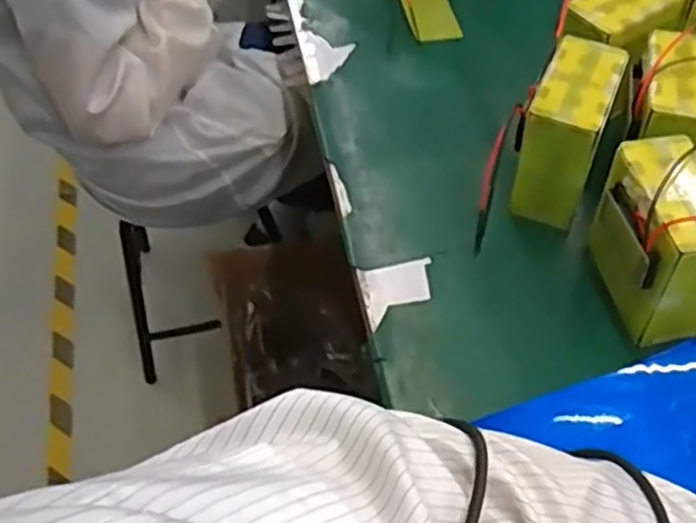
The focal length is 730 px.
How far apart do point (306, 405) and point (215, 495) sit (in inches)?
2.57

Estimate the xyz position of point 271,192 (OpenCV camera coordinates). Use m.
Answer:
(-0.117, -0.107, 1.186)

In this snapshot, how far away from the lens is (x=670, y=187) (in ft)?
2.020

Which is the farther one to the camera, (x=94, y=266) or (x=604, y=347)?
(x=94, y=266)

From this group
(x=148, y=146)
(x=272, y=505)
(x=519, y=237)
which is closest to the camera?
(x=272, y=505)

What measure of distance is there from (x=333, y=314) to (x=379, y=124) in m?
0.485

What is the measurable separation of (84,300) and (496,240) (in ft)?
3.634

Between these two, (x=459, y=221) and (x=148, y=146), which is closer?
(x=459, y=221)

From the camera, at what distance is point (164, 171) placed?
3.460 ft

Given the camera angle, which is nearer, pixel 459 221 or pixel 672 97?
pixel 672 97

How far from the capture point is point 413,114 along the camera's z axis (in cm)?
91.8

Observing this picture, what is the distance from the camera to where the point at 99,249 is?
1.628 meters

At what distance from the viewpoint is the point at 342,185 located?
0.833 metres

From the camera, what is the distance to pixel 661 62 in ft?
2.331

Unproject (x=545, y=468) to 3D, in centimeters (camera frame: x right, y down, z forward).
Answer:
(8.7, 9.1, 31.2)

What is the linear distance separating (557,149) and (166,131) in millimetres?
565

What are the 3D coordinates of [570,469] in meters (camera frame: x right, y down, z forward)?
(0.101, 0.094, 0.319)

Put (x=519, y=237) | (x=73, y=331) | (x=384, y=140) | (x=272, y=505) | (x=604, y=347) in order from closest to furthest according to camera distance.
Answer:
1. (x=272, y=505)
2. (x=604, y=347)
3. (x=519, y=237)
4. (x=384, y=140)
5. (x=73, y=331)

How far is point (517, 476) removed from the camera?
0.980 ft

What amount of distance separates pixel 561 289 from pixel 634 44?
29.6cm

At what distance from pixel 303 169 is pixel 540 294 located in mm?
532

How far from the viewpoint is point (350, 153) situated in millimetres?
862

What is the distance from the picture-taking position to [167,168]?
105.5 cm
